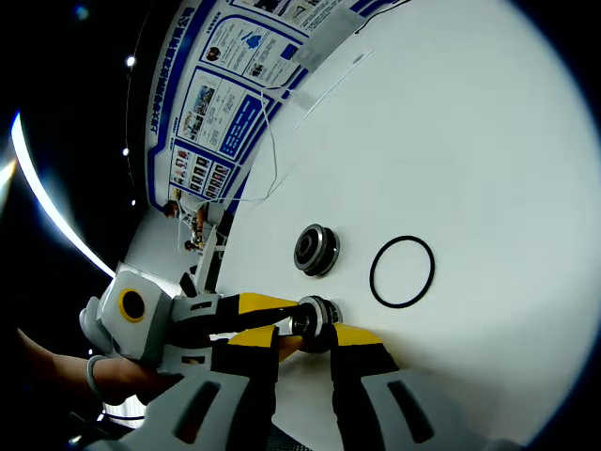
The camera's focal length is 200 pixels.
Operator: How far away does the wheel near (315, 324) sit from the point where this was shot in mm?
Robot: 122mm
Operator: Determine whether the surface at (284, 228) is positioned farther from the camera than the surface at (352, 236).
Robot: yes
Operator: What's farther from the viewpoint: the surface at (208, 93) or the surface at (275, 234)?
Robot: the surface at (208, 93)
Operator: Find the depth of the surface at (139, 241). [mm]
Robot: 3317mm
